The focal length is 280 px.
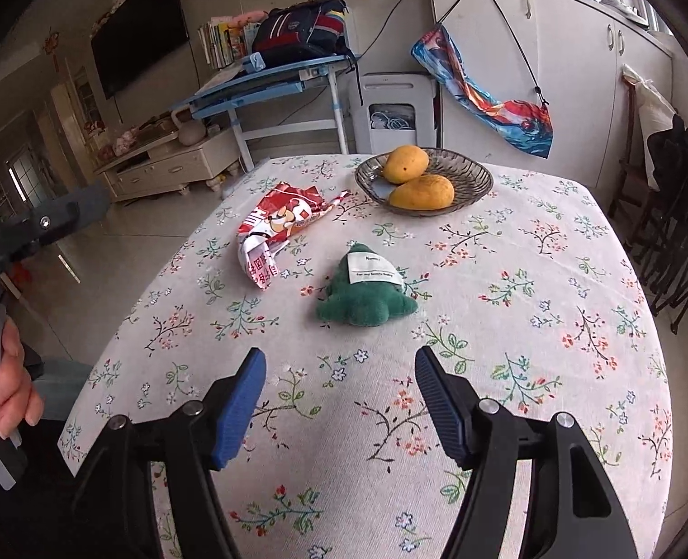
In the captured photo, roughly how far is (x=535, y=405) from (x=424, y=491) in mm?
80

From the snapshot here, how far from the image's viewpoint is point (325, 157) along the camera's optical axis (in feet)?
1.251

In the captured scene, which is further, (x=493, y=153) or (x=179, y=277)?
(x=493, y=153)

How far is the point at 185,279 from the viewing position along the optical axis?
0.244m

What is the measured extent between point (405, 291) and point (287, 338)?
0.294ft

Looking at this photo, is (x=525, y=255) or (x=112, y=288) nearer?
(x=525, y=255)

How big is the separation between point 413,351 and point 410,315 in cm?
2.8

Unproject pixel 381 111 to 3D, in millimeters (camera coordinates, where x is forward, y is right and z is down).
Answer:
(1014, 162, -711)

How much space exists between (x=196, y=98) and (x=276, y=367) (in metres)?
1.208

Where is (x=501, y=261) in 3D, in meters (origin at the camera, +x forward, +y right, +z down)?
(0.202, 0.129, -0.015)

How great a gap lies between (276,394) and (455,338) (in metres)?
0.117

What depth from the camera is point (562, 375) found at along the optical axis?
127 millimetres

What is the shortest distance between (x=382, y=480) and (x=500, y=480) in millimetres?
91

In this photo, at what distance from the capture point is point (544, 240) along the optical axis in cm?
20.8

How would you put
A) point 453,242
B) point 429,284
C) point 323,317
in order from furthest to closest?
point 453,242 > point 429,284 > point 323,317

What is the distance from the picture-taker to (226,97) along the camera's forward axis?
906 millimetres

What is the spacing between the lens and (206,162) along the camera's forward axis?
125.5 centimetres

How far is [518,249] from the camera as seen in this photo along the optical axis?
20.8cm

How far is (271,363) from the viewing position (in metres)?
0.172

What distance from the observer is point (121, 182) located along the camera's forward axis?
158.4 cm

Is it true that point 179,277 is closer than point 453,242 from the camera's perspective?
No

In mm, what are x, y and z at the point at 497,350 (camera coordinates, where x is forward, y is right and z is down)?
(152, 97, 44)

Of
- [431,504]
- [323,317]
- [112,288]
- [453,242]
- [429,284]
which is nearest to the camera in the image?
[431,504]
